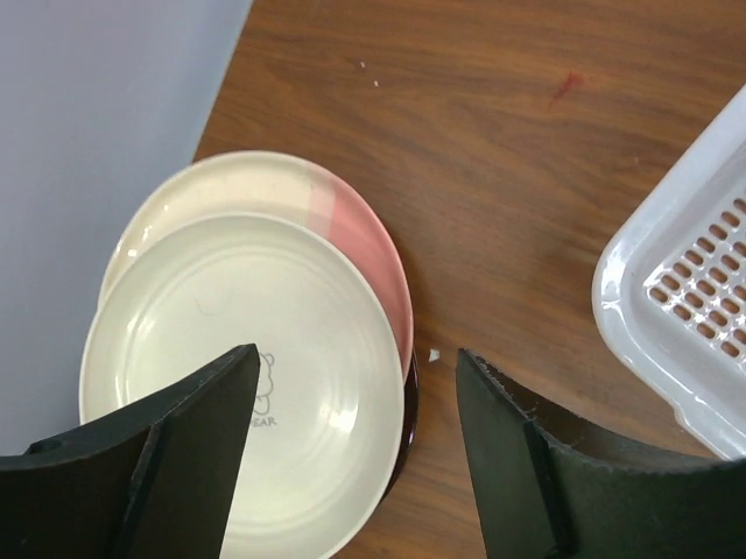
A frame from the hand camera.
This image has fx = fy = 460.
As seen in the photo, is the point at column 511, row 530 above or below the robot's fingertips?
below
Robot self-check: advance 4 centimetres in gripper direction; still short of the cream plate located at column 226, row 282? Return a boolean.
true
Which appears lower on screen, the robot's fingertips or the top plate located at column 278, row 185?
the robot's fingertips
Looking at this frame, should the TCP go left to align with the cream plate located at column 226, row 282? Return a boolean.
true
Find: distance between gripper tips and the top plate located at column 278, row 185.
approximately 157 millimetres
